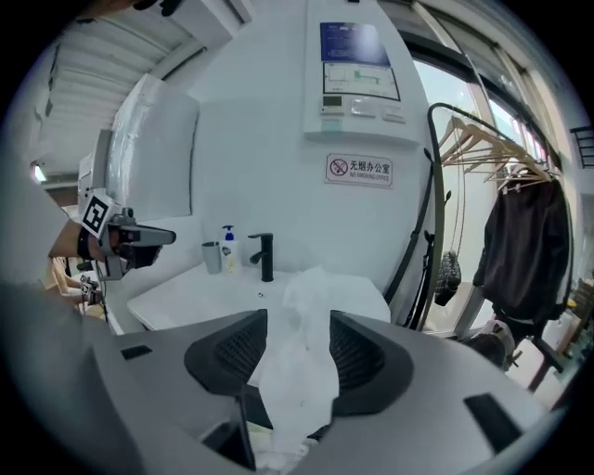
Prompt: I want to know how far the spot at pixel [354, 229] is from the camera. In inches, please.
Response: around 19.9 inches

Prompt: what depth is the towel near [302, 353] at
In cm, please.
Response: around 24.2 centimetres

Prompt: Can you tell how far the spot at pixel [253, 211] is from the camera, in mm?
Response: around 578 millimetres

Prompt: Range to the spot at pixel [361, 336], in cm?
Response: around 6.6 centimetres

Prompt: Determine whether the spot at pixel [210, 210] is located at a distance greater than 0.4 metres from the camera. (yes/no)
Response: yes

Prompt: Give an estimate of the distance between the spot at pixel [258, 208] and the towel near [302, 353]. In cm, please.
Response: around 52.3 centimetres

